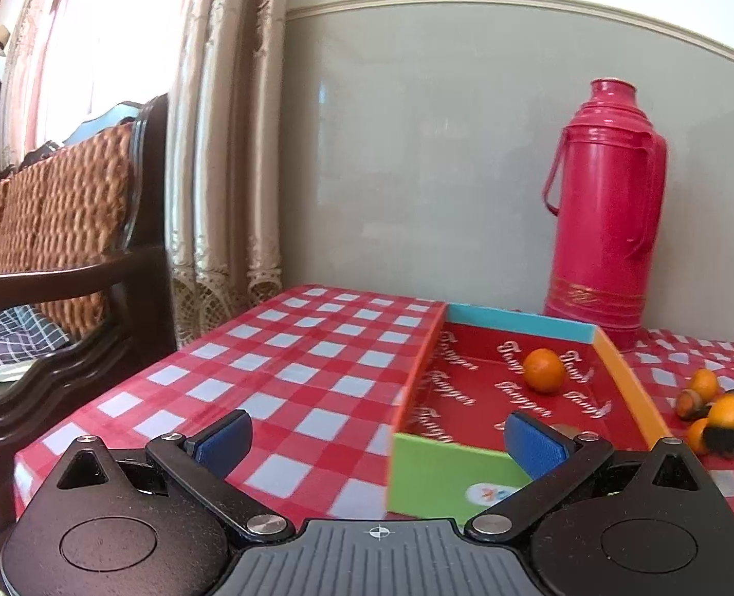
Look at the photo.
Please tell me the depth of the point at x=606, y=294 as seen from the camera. around 0.411 meters
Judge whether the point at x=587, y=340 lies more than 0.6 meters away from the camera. no
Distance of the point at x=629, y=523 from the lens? around 0.049 meters
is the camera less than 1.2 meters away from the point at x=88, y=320 yes
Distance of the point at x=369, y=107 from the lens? around 0.608 meters
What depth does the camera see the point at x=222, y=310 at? around 0.619 meters
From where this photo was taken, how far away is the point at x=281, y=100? around 0.655 meters
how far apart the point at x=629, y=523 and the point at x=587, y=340 around 0.349 meters
